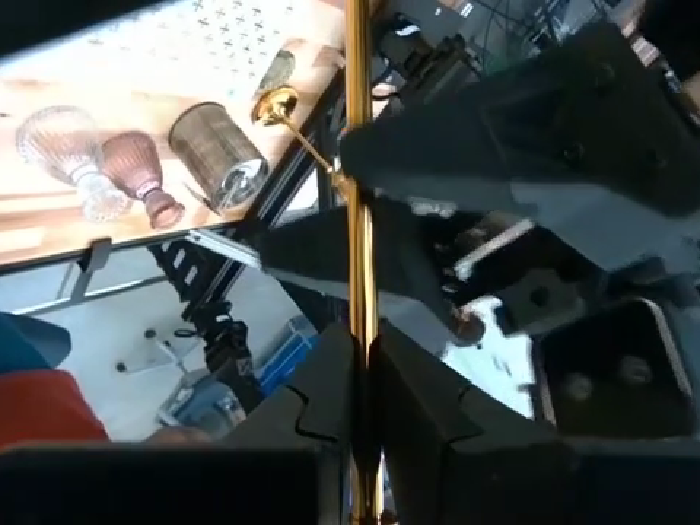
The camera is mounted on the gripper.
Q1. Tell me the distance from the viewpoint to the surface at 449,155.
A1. 4.5in

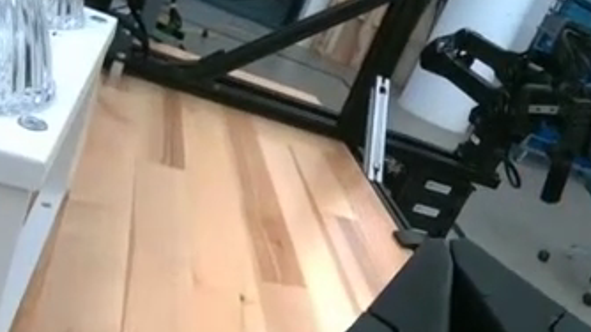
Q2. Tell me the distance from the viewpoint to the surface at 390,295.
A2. 3.1in

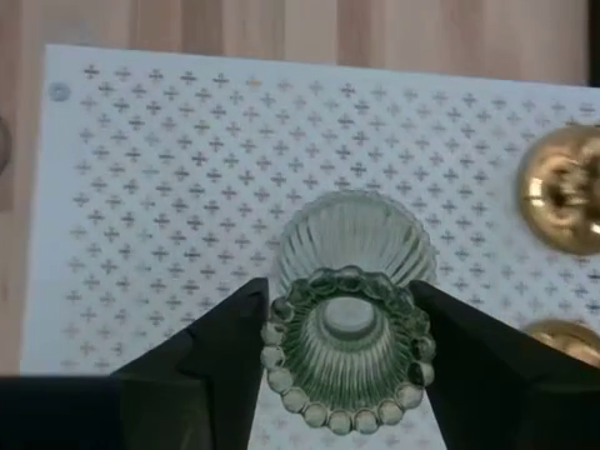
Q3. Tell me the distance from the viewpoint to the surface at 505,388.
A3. 2.5in

